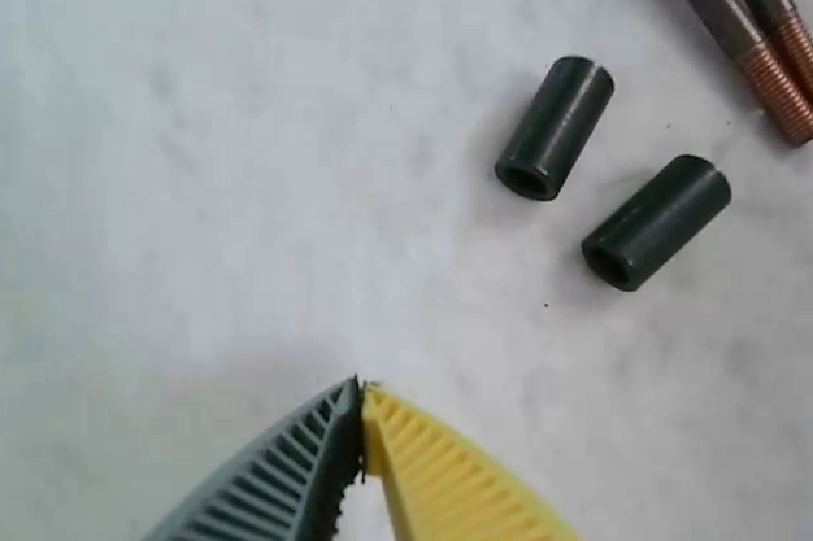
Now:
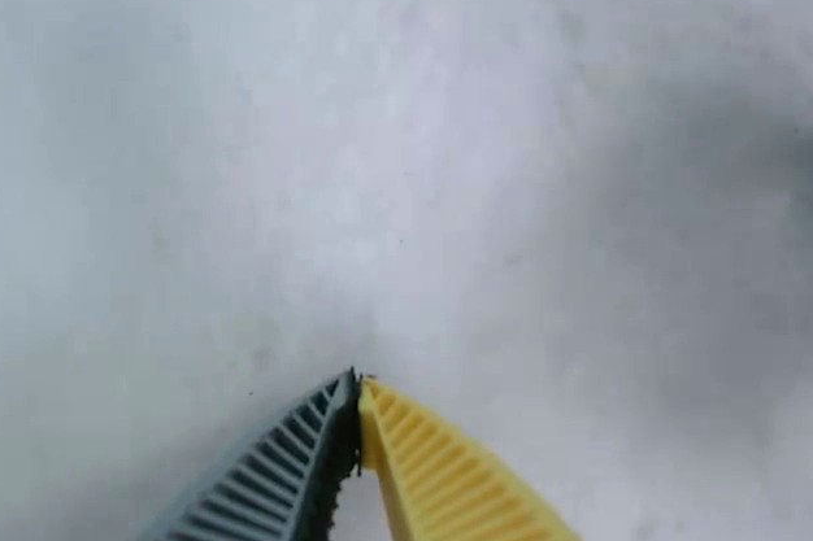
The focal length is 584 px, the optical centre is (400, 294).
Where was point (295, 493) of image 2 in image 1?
on the gripper
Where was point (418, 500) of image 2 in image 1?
moved
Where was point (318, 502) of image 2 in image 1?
on the gripper
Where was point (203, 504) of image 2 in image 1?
on the gripper
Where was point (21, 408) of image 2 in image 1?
out of view
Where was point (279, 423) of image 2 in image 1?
on the gripper
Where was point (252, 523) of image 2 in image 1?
on the gripper
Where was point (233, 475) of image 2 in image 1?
on the gripper
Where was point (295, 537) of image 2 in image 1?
on the gripper
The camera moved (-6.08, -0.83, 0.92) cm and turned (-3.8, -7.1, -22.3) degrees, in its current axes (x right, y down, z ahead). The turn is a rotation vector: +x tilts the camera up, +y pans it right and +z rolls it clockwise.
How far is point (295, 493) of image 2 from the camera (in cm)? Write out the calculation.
In image 1: it moves with the camera, so can't triangulate
Depth by eye ≈ 9.5 cm
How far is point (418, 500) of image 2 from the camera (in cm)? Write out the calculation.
In image 1: it moved, so can't triangulate
Depth by eye ≈ 9.4 cm
